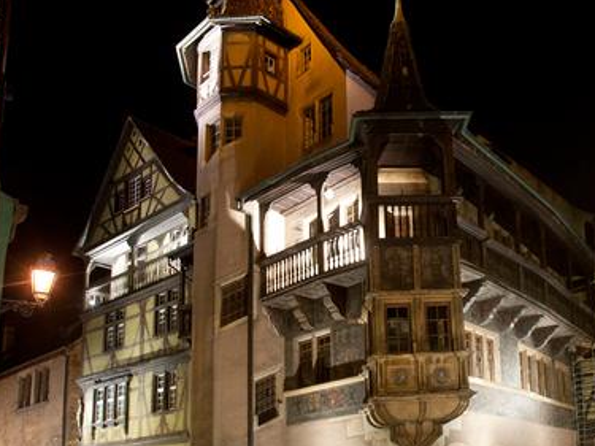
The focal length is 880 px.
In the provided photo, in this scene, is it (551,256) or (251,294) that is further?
(551,256)

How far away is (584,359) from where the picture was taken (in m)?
31.1

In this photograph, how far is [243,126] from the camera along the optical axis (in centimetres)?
2578

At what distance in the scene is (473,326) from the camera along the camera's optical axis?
22.6 meters

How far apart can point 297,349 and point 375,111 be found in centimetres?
673

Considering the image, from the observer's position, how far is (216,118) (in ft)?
87.3

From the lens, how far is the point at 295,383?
22.9 m

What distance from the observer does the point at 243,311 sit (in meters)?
24.0

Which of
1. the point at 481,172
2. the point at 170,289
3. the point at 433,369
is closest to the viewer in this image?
the point at 433,369

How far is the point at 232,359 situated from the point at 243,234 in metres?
3.48

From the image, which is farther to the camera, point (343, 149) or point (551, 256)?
point (551, 256)

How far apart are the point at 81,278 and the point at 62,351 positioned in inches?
138

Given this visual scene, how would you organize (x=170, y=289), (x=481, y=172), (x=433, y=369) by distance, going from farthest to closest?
(x=170, y=289) > (x=481, y=172) > (x=433, y=369)

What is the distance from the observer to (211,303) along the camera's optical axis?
82.1 feet

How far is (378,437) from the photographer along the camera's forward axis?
20406 millimetres

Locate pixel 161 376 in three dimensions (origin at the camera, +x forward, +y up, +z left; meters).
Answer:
(28.80, -4.98, 4.40)

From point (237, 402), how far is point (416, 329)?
636cm

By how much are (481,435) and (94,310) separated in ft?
52.5

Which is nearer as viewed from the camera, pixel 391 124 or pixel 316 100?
pixel 391 124

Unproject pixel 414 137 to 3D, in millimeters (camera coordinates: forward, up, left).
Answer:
(21174, 2070, -2836)

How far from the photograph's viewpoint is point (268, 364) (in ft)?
77.1

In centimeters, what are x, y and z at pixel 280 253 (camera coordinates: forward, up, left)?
(2300, -78, 45)

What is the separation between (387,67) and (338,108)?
2.71 meters
